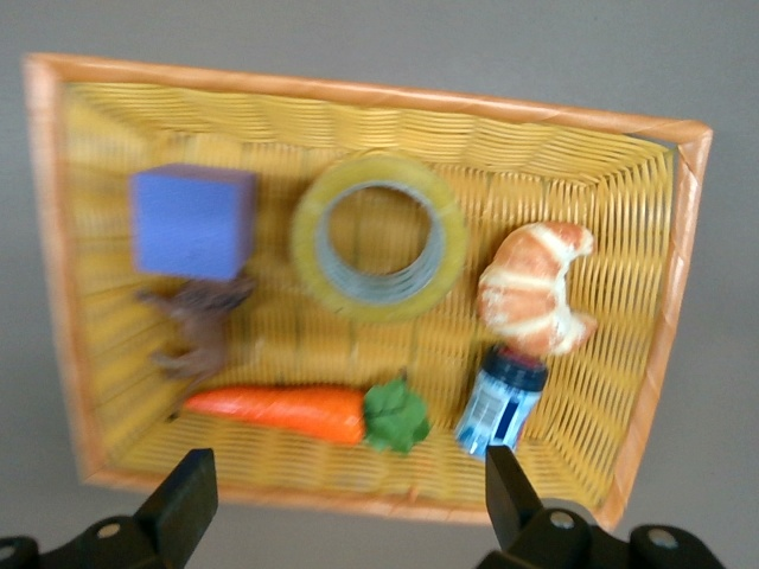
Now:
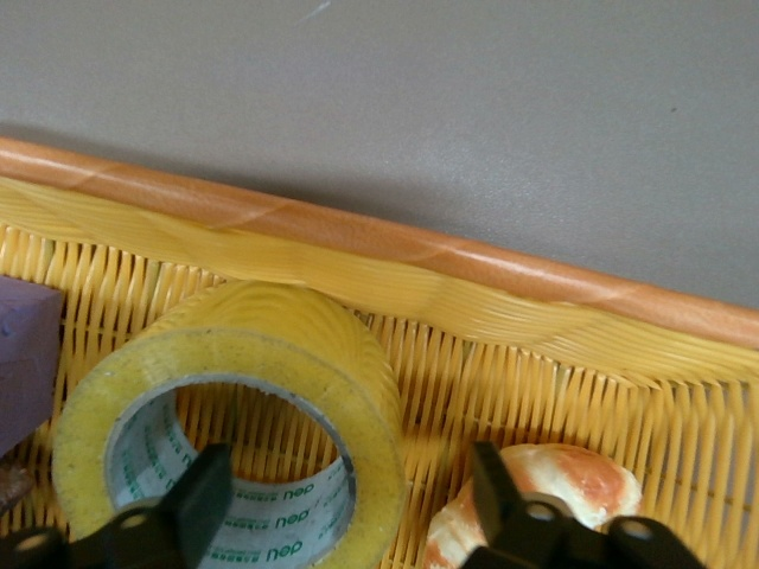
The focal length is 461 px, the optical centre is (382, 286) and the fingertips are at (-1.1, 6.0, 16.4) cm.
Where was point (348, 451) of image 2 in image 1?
[438, 215]
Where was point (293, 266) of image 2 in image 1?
[396, 130]
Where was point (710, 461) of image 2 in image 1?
[628, 217]
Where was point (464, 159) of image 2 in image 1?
[476, 65]
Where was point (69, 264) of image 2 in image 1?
[260, 156]
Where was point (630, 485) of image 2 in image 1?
[586, 233]
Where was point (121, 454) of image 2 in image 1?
[321, 238]
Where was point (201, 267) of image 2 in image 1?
[336, 147]
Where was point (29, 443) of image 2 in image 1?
[244, 267]
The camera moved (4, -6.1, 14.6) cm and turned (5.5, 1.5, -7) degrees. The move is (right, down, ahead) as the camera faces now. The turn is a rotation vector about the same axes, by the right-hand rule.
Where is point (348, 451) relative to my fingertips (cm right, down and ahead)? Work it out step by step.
Same point in image 1: (438, 215)
Lens distortion: small
Corrected for the turn = (438, 215) rotated by (-5.5, -1.5, 7) degrees = (431, 266)
Shift in y = 266 - 451 = -185 px
Pixels from centre = 266 - 286 = -20 px
Depth = (focal length × move down - pixels from centre × move ahead) / shift = (461 × (-6.1) - (-20) × 14.6) / (-185) = (-2812.1 - (-292)) / (-185) = -2520.1 / (-185) = 13.6 cm
Right of the camera = (x - centre x) × depth / focal length = (348 - 382) × 13.6 / 461 = -1.0 cm
Down from the camera = (y - centre y) × depth / focal length = (451 - 286) × 13.6 / 461 = 4.9 cm
Offset = (right, down, depth) - fingertips = (-1.0, 4.9, 13.6) - (-1.1, 6.0, 16.4) = (0.1, -1.1, -2.8) cm
If I closed now, would that point be between the fingertips? maybe
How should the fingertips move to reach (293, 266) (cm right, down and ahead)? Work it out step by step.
Same point in image 1: (396, 130)
Lens distortion: small
Corrected for the turn = (396, 130) rotated by (-5.5, -1.5, 7) degrees = (399, 180)
Shift in x = 399 - 293 = 106 px
Pixels from centre = 399 - 382 = 17 px
Depth = (focal length × move right - pixels from centre × move ahead) / shift = (461 × 4 - 17 × 14.6) / 106 = (1844 - 248.2) / 106 = 1595.8 / 106 = 15.1 cm
Right of the camera = (x - centre x) × depth / focal length = (293 - 382) × 15.1 / 461 = -2.9 cm
Down from the camera = (y - centre y) × depth / focal length = (266 - 286) × 15.1 / 461 = -0.7 cm
Offset = (right, down, depth) - fingertips = (-2.9, -0.7, 15.1) - (-1.1, 6.0, 16.4) = (-1.8, -6.7, -1.3) cm
If I closed now, would that point be between the fingertips? no
